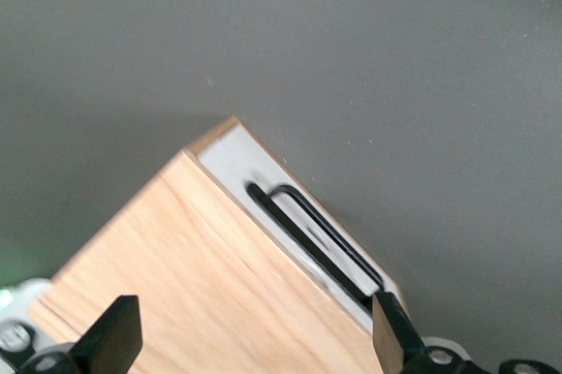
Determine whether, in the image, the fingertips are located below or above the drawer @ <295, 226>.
The fingertips appear below the drawer @ <295, 226> in the image.
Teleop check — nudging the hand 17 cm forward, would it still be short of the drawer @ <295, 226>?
yes
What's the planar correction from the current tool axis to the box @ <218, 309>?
It's 5.2 cm to the left and 9.3 cm down in the gripper's frame.
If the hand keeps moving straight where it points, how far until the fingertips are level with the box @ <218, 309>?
Approximately 21.4 cm.
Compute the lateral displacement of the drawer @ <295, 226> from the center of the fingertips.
I'd say 2.3 cm to the right.
